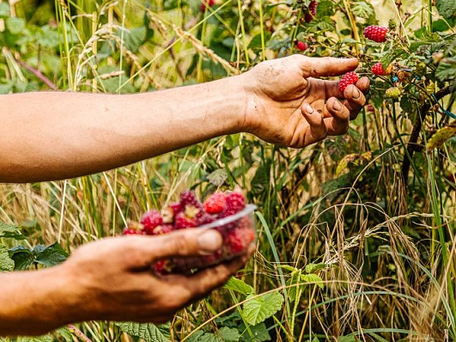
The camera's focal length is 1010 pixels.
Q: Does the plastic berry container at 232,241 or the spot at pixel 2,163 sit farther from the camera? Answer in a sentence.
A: The spot at pixel 2,163 is further.
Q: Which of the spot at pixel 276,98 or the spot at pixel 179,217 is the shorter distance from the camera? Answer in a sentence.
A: It looks like the spot at pixel 179,217 is nearer.
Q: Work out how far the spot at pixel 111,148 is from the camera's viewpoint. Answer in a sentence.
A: The camera is 121.0 cm from the spot at pixel 111,148.
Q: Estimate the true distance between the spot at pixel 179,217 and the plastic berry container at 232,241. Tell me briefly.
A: 5.3 cm or so.
